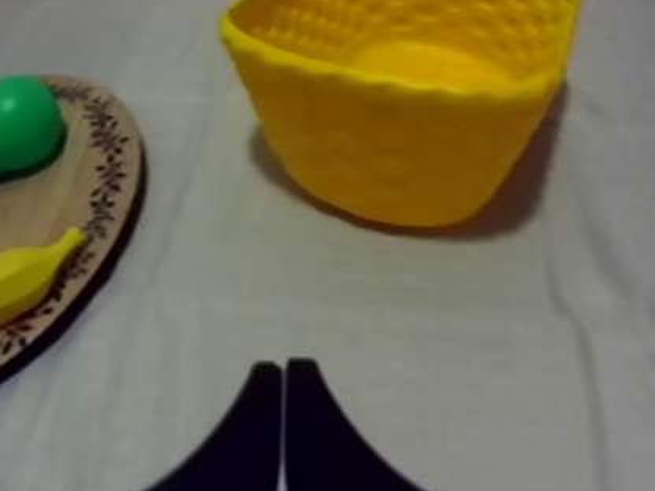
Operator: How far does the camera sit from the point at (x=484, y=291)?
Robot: 318 mm
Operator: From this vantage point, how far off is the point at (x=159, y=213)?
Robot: 367 mm
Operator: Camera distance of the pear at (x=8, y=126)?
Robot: 362 mm
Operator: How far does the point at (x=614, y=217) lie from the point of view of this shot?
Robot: 347 mm
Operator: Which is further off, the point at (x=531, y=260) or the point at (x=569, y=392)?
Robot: The point at (x=531, y=260)
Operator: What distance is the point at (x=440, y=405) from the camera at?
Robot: 278 mm
